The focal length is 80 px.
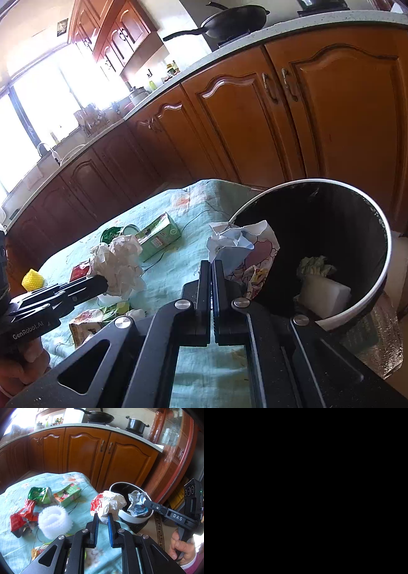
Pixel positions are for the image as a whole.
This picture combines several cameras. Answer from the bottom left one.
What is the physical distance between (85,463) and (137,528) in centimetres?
72.0

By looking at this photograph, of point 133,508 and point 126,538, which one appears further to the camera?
point 133,508

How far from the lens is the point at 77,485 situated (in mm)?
294

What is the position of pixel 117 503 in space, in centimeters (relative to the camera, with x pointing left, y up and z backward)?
(-2.1, -1.1, -11.6)

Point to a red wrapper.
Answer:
(21, 515)

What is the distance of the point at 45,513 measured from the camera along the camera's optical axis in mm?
131

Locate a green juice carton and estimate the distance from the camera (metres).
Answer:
(67,494), 0.219 metres

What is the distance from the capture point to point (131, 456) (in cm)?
59.5

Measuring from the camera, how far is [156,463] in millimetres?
629

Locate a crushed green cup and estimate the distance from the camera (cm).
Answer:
[40,496], 18.1 cm

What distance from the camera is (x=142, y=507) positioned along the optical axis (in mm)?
184

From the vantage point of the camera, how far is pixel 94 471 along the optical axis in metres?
0.77

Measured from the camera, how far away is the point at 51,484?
26.6 cm

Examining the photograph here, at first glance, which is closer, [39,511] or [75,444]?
[39,511]

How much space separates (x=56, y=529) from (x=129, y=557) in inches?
5.61

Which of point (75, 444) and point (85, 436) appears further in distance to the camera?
point (75, 444)

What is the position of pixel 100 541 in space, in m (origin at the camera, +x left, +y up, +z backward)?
(0.007, -0.112, -0.170)

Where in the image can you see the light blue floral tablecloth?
(15, 551)

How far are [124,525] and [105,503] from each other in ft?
0.48

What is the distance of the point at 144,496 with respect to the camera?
193 mm

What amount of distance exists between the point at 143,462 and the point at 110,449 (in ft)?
1.02
